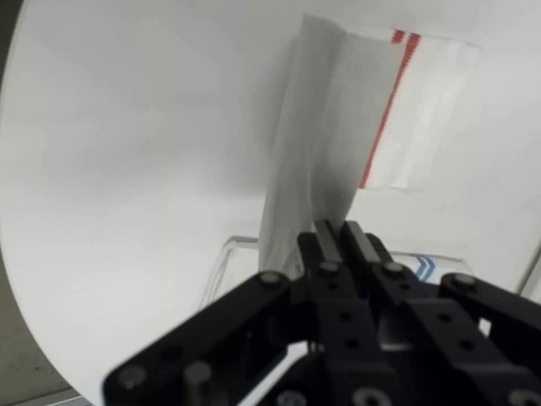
Checking: how far is the spot at pixel (418, 181) from the spot at pixel (62, 220), in centimeters?
=> Roughly 34.5 centimeters.
Of the two, the spot at pixel (342, 123) and the spot at pixel (482, 154), which one is farther back?
=> The spot at pixel (482, 154).
distance from camera to the spot at pixel (426, 300), in centimeters?
=> Roughly 10.6 centimeters.
Give the depth of the spot at pixel (418, 181) relative to the camera. I need it in centimeters.
=> Roughly 44.2 centimeters.
